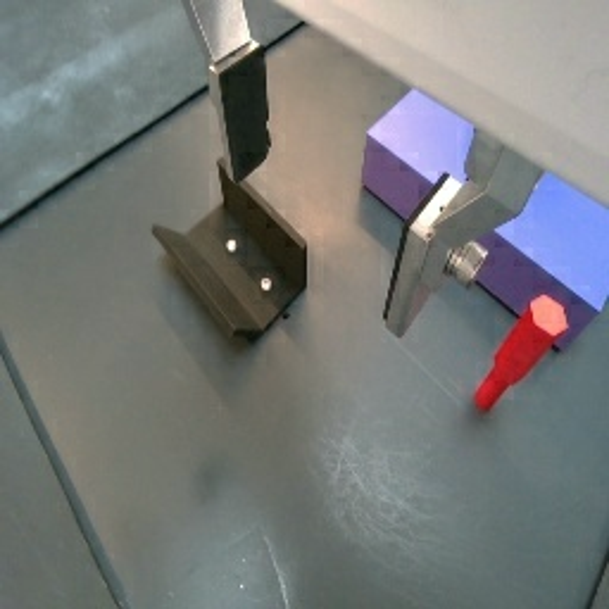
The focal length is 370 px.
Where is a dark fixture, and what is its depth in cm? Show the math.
Position in the image: (239, 267)
Edge pixels: (201, 220), (287, 309)
Size in the image = √((287 - 201)² + (309 - 220)²) = 124 px
Real size ≈ 12.2 cm
Distance from the camera = focal length · real size / size in the image = 370 · 12.2 / 124 = 36.4 cm
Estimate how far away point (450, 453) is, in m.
0.291
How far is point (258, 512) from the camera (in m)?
0.273
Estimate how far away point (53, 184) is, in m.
0.416
